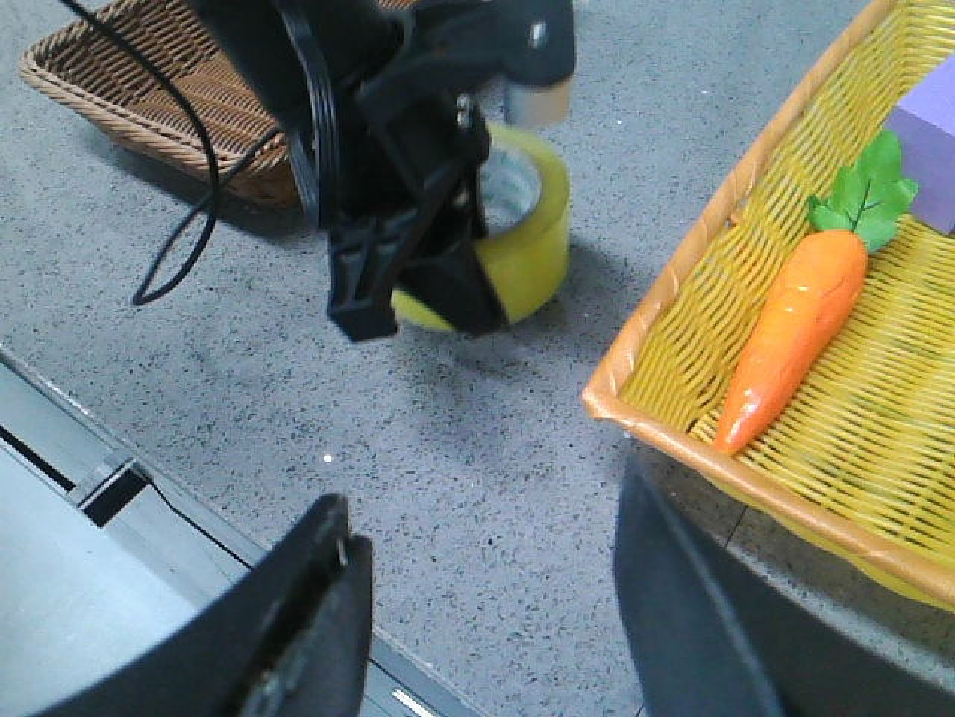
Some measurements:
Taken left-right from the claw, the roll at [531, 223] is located twenty-three millimetres right.
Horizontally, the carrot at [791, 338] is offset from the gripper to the right.
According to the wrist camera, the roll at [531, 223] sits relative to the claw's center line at one millimetre up.
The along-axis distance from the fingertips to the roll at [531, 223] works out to two hundred forty-eight millimetres.
